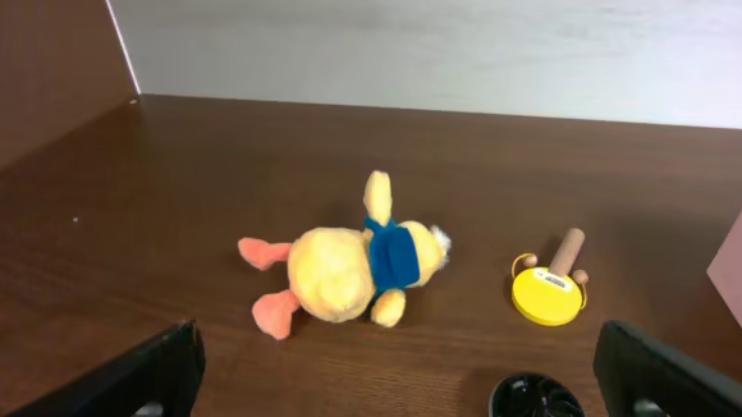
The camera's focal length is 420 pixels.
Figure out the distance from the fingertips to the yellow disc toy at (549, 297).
About 24.5 cm

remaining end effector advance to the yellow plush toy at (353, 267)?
About 16.1 cm

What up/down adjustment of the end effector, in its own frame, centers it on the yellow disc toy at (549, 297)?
Down 13.1 cm

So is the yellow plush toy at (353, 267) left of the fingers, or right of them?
Left

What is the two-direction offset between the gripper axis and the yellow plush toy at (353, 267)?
Left 3.2 cm and down 9.4 cm

